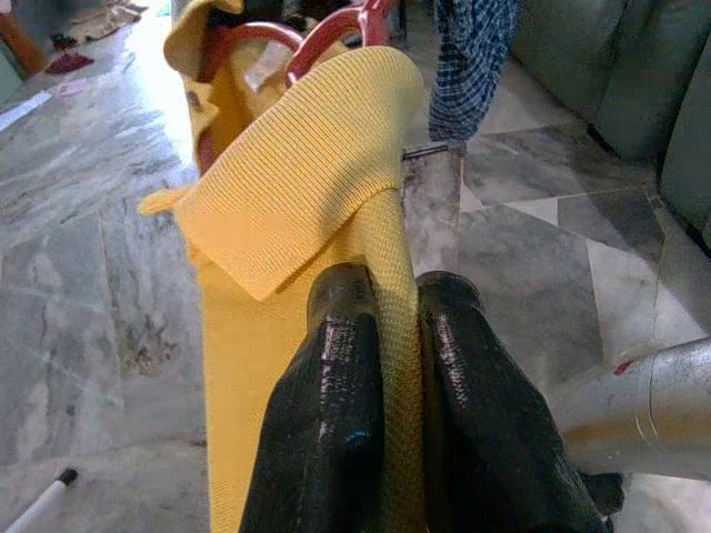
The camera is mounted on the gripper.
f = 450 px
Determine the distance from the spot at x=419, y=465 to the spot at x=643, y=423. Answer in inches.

That's roughly 14.5 in.

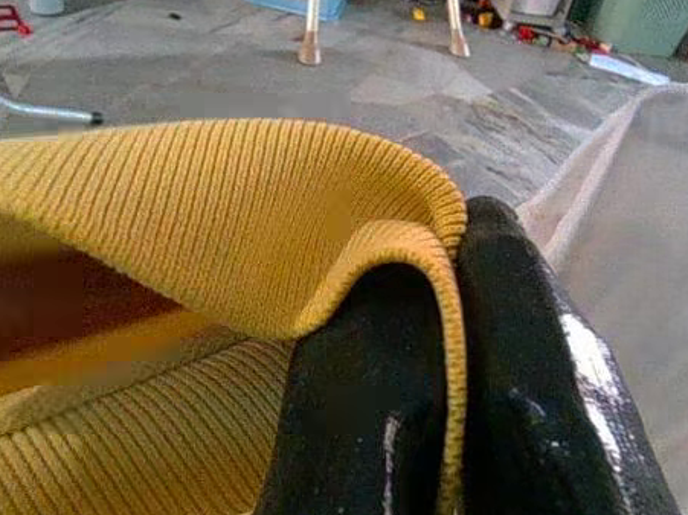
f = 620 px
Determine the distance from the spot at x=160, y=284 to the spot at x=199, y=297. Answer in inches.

That's roughly 0.2 in.

